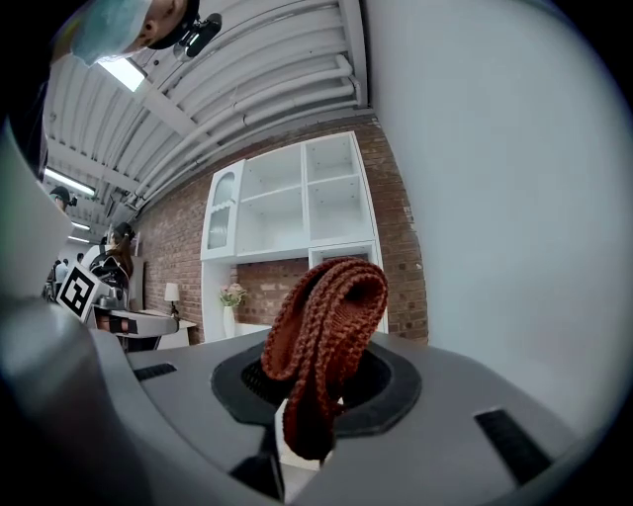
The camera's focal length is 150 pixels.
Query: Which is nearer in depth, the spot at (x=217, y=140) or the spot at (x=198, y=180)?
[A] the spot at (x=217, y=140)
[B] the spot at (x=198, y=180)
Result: A
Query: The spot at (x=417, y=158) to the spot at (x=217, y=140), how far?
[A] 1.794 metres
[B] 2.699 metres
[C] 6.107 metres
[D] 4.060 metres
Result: A
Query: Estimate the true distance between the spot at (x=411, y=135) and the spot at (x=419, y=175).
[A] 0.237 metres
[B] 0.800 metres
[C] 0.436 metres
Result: A
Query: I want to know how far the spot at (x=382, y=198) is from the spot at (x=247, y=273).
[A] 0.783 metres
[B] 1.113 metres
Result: B
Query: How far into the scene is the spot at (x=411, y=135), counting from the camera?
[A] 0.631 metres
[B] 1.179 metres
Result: A
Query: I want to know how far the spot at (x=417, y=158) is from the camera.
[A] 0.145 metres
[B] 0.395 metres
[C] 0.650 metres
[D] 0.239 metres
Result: C
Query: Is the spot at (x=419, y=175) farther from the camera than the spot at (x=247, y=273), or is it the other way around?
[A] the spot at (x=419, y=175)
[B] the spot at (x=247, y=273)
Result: B
